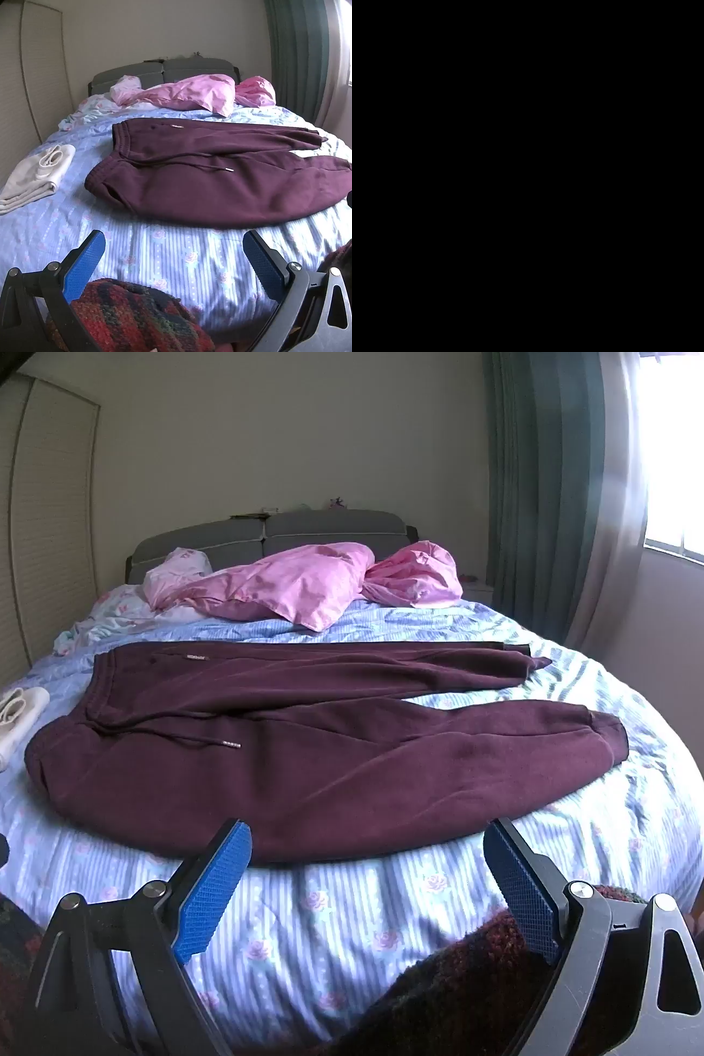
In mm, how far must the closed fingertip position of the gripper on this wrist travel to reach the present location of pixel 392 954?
164

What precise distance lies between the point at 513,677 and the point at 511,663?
0.025 m

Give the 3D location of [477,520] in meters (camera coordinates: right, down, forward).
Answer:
(0.914, -1.387, 2.093)

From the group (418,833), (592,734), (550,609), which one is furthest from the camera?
(550,609)

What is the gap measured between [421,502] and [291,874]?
2.419 meters

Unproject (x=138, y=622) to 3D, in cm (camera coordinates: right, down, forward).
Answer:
(-68.3, -26.9, 88.6)

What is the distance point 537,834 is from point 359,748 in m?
0.216

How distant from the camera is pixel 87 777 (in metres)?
0.288

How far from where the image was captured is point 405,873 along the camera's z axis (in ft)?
0.840

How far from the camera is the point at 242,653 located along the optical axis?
1.906 ft

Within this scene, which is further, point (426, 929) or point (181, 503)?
point (181, 503)

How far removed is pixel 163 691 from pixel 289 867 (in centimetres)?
35.3

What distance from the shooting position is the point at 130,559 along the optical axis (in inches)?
68.35

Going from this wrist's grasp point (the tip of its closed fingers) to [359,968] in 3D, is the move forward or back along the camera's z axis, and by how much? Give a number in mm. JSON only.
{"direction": "forward", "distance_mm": 66}

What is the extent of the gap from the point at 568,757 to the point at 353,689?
303mm

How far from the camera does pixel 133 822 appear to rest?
0.261m

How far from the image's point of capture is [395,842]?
0.887 feet

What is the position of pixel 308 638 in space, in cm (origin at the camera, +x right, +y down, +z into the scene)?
(-9.1, -13.8, 69.5)

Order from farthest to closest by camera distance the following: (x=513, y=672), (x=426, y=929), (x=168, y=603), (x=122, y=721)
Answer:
1. (x=168, y=603)
2. (x=513, y=672)
3. (x=122, y=721)
4. (x=426, y=929)

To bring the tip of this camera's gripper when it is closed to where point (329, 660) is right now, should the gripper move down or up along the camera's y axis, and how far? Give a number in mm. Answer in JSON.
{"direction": "up", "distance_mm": 118}

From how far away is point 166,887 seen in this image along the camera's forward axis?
6.9 cm

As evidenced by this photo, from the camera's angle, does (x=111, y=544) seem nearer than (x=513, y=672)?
No

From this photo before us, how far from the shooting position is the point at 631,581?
1.039 m

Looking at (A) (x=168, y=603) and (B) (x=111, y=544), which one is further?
(B) (x=111, y=544)

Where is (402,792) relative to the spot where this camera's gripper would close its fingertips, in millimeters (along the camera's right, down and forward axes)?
(42, 42, 190)

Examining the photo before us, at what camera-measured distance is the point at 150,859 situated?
0.252m

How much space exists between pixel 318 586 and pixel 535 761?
637mm
